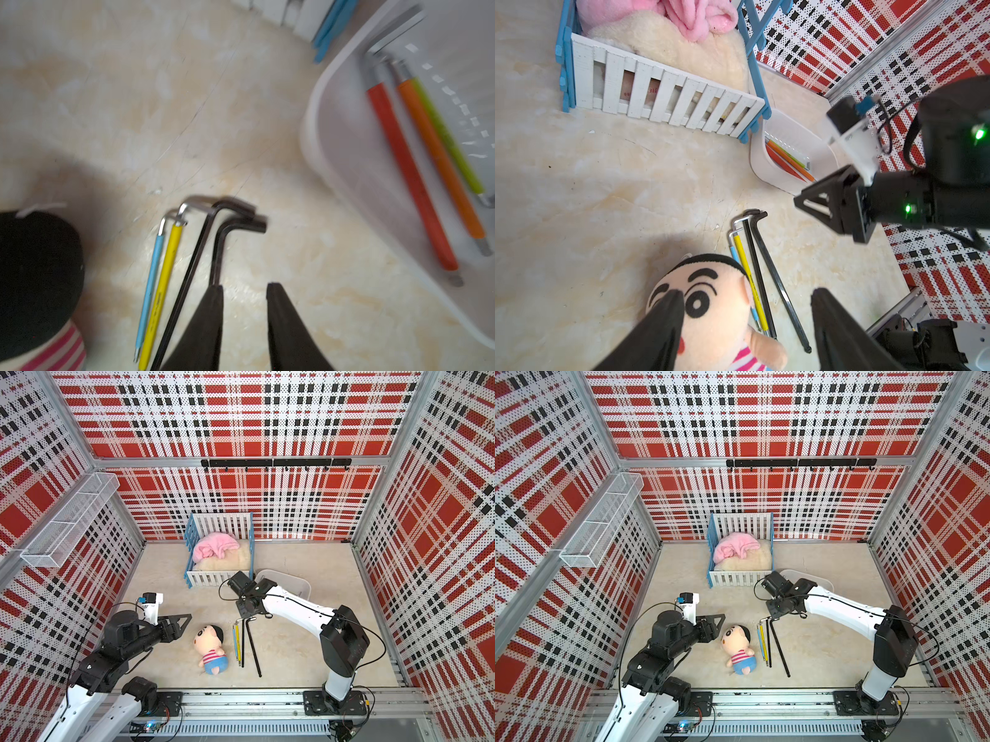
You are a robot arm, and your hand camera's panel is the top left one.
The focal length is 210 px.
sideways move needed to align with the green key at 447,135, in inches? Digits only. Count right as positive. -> 7.8
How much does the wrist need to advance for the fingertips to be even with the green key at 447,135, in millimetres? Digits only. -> 137
